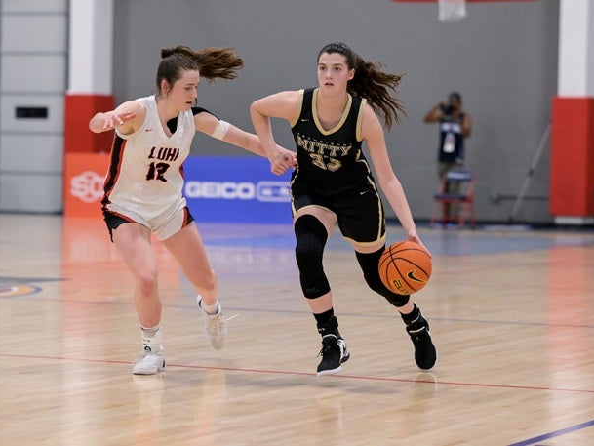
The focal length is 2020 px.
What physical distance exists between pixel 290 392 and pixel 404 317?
138 cm

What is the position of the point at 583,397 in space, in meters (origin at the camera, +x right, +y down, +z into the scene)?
(1.34, 0.82, 9.45)

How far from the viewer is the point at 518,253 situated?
77.8 ft

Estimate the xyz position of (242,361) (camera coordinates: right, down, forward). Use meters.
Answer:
(-0.30, 0.76, 11.16)

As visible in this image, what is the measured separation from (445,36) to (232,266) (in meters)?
13.6

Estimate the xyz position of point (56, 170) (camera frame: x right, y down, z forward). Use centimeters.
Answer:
(-439, -96, 3686)

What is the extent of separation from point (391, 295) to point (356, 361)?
0.74 m

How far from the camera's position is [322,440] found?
26.0ft

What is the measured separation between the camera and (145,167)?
34.9ft

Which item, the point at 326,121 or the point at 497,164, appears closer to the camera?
the point at 326,121

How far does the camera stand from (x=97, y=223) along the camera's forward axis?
3050 cm

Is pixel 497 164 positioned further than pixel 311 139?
Yes

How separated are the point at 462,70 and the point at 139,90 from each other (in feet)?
22.5

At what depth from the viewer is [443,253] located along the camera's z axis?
2344cm

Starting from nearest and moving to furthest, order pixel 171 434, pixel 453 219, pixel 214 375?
pixel 171 434, pixel 214 375, pixel 453 219

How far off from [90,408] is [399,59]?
82.9 feet

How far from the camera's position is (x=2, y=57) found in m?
37.2

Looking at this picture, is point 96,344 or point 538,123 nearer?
point 96,344

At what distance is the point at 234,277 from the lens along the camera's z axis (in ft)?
61.3

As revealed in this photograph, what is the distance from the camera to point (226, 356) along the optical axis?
1145 centimetres

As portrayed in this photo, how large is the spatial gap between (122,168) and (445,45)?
22.8m

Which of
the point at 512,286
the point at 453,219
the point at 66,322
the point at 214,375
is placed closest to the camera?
the point at 214,375

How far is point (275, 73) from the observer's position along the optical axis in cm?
3518
